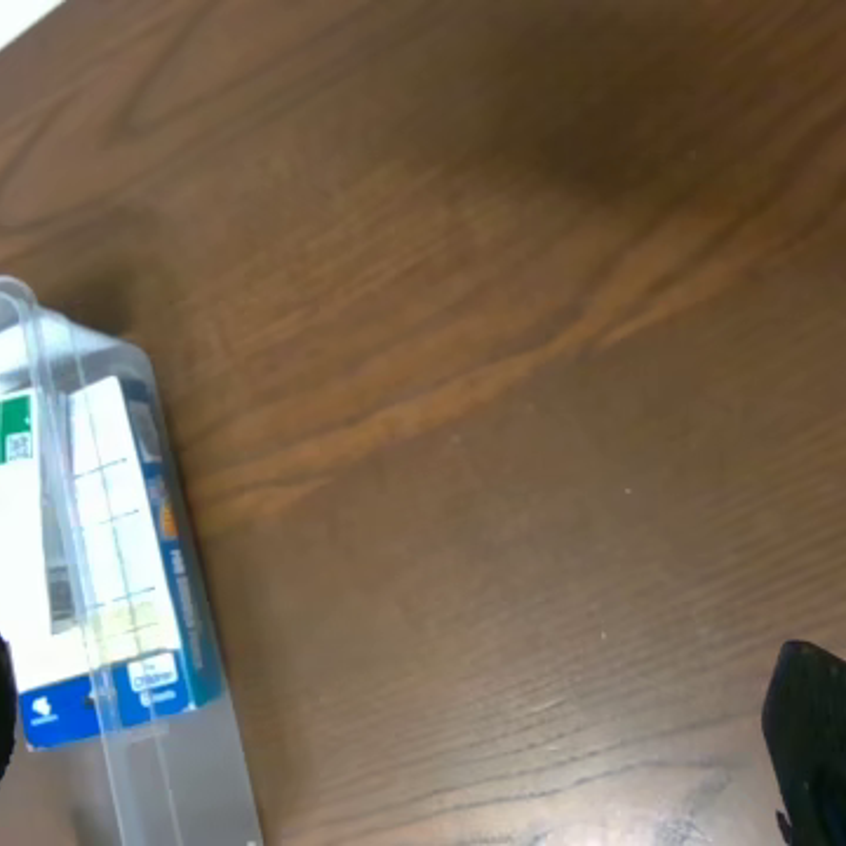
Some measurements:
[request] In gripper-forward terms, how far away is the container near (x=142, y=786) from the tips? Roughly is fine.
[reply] 165 mm
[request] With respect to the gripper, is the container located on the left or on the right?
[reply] left
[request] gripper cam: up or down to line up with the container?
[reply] down
